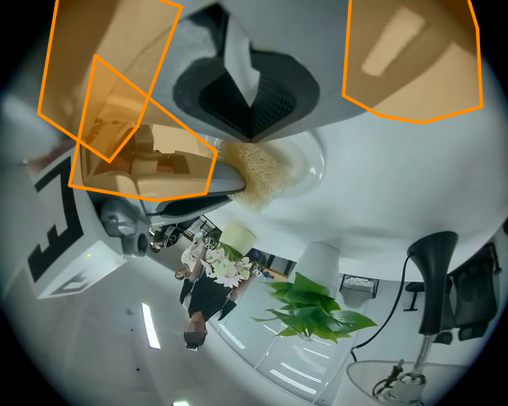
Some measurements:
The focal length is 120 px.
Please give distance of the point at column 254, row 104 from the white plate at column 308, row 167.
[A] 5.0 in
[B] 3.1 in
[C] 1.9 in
B
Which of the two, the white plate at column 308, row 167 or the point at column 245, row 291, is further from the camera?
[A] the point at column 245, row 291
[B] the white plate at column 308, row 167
A
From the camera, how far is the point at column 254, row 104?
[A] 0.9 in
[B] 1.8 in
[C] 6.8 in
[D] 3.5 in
D
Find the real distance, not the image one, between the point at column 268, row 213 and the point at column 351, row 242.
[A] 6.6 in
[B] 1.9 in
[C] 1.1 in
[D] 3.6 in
A
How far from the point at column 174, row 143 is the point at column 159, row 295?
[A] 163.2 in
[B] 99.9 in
A
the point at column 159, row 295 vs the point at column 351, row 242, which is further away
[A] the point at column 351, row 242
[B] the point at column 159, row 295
B
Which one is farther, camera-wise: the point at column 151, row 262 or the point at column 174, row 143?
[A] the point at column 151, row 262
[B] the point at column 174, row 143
A
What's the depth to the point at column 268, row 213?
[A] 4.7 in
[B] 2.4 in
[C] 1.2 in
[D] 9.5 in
D
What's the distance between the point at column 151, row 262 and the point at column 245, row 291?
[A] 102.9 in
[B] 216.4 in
A
